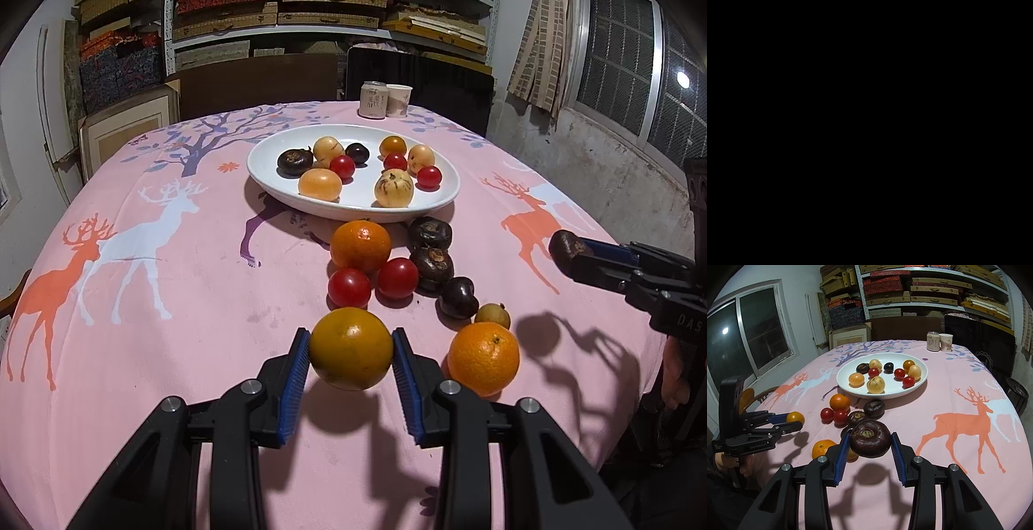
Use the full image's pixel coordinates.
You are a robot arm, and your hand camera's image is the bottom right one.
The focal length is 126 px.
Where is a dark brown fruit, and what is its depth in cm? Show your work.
Pixel: (870, 438)
Edges: (865, 457), (876, 420)
Size in pixels = √((876 − 865)² + (457 − 420)²) = 39 px
True size ≈ 3.8 cm
Depth = focal length × true size / size in pixels = 126 × 3.8 / 39 = 12.3 cm
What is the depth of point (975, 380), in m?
0.28
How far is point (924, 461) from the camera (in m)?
0.07
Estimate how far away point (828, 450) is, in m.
0.09
